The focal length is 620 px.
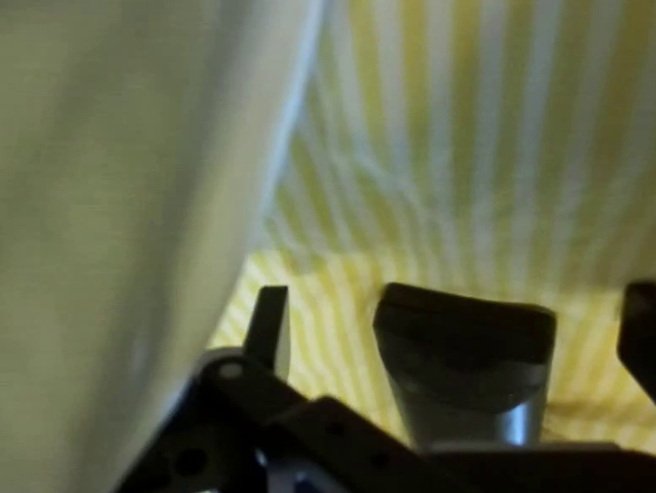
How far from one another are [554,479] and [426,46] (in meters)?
0.07

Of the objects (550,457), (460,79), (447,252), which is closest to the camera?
(550,457)

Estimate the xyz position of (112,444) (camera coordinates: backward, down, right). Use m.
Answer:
(-0.095, 0.030, -0.033)

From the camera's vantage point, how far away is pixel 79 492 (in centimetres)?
8.6

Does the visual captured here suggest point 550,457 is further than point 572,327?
No

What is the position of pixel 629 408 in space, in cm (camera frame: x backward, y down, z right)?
(-19.8, 5.2, 9.7)

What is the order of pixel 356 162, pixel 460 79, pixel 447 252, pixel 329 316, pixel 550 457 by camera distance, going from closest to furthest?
pixel 550 457 → pixel 460 79 → pixel 356 162 → pixel 447 252 → pixel 329 316

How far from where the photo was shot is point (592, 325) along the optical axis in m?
0.17

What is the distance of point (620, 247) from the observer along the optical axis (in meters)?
0.14

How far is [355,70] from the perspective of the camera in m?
0.12

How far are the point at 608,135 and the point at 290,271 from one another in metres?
0.10

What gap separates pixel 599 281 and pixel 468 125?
6.1 cm

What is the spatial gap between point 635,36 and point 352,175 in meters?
0.07

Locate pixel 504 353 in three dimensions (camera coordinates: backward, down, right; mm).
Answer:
(-174, 30, 50)

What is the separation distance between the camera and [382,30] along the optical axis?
0.11m

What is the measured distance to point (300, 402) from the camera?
0.332 feet

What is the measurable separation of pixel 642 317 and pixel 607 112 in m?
0.06

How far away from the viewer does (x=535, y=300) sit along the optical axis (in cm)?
16.9

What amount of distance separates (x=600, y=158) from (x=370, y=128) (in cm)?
4.7

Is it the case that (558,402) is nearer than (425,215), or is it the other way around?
(425,215)

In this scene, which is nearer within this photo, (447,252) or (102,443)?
(102,443)

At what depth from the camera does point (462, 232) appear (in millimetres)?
151

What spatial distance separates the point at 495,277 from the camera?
0.536 feet
